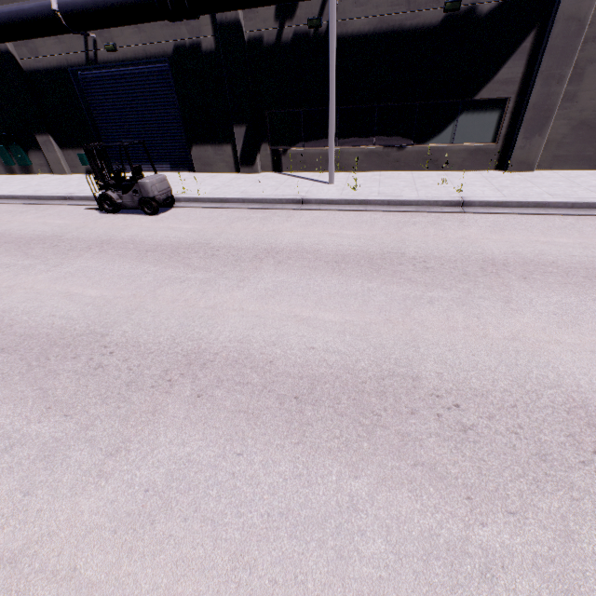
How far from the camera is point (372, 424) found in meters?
3.46

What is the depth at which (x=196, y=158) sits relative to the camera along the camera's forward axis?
14.2m

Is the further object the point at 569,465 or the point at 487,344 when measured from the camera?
the point at 487,344

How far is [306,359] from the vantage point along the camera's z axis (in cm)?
435

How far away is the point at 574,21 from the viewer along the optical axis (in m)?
8.95

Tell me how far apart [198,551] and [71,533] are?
4.07 feet

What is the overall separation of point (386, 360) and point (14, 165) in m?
22.9

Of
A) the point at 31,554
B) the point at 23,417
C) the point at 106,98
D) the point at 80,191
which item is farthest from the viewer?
the point at 106,98

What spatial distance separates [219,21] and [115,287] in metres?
10.9

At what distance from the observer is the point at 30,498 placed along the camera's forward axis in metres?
3.01

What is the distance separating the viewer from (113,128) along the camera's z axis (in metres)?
14.7

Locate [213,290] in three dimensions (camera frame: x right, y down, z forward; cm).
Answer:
(-172, -16, 609)

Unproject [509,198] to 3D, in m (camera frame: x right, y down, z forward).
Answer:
(6.27, -2.93, 8.81)

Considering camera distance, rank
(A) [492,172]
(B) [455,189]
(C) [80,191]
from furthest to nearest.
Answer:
(C) [80,191] → (A) [492,172] → (B) [455,189]

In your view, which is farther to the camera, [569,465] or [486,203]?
[486,203]

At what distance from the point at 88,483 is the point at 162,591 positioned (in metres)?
1.37

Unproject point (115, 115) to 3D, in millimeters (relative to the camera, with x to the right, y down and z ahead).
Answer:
(-8715, -8715, 14266)

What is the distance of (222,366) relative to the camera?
4.34 m

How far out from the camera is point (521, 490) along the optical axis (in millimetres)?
2820

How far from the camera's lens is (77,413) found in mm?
3822

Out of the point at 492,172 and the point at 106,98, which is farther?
the point at 106,98

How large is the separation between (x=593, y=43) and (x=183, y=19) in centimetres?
1334

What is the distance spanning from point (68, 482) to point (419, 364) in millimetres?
4344
